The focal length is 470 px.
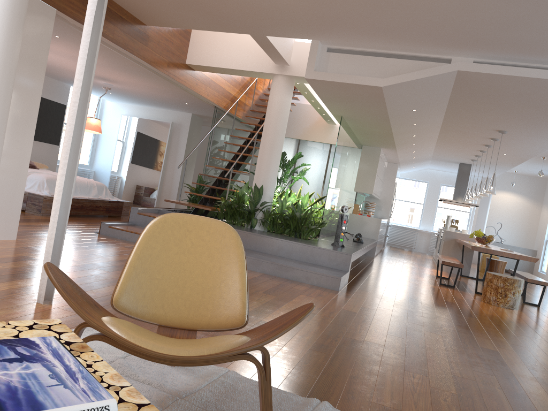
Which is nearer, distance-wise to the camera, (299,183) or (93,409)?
(93,409)

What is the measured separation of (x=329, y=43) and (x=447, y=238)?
5.76m

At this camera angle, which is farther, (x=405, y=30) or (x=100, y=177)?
(x=100, y=177)

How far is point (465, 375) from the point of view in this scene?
298cm

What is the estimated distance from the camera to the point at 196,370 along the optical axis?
7.46 ft

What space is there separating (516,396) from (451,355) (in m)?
0.66

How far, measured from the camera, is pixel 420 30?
15.0 feet

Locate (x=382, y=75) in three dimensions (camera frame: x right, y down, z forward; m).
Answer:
(1.21, -1.45, 5.29)

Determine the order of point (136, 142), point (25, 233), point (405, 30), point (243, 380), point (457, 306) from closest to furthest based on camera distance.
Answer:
point (243, 380) → point (405, 30) → point (25, 233) → point (457, 306) → point (136, 142)

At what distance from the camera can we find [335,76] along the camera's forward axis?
5303 mm

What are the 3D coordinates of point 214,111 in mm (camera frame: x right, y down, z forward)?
(-1079, -1724, 8662)

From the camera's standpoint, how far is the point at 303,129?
10958mm

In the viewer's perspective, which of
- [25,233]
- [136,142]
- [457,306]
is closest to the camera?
[25,233]

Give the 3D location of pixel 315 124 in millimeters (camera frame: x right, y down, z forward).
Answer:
(951, -1847, 10882)

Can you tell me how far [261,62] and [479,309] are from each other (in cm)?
434

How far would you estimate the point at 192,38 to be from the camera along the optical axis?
7060 millimetres

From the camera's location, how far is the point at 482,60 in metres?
5.00

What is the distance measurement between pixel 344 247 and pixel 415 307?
159 centimetres

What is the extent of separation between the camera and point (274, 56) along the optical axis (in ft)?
20.7

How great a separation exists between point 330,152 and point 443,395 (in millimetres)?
8588

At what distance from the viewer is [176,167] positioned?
10673 mm

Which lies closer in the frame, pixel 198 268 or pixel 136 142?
pixel 198 268

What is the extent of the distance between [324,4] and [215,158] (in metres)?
4.36
